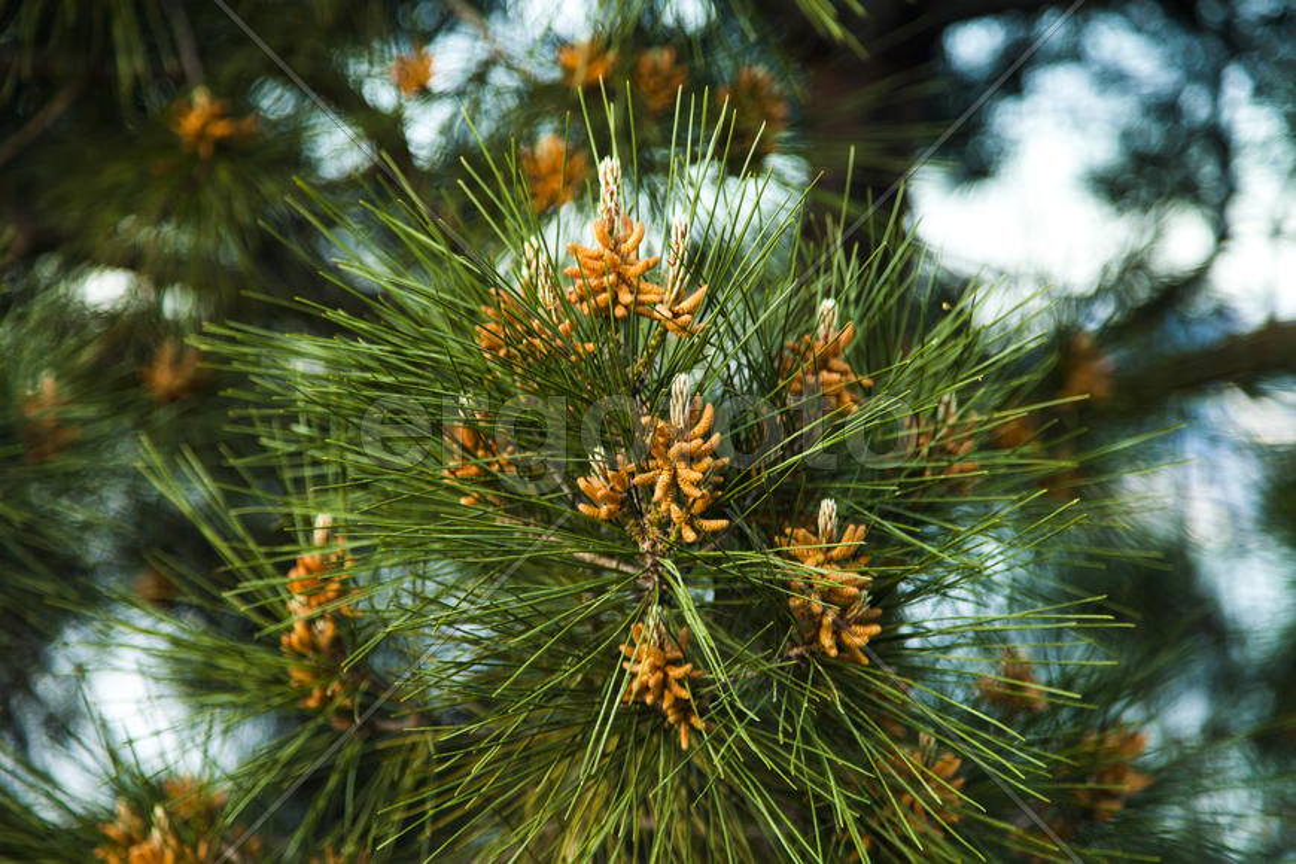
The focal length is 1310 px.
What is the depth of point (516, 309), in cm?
39.3
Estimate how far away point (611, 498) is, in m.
0.390
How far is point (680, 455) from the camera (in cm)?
38.2
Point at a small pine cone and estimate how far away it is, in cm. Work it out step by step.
Position in the image: (831, 586)
Edge pixels: (820, 502), (858, 662)
Apparent span = sqrt((858 - 820)^2 + (662 - 502)^2) = 164 px
True span ≈ 5.0 cm
Depth = focal length * true span / apparent span = 1310 * 5.0 / 164 = 39.9 cm
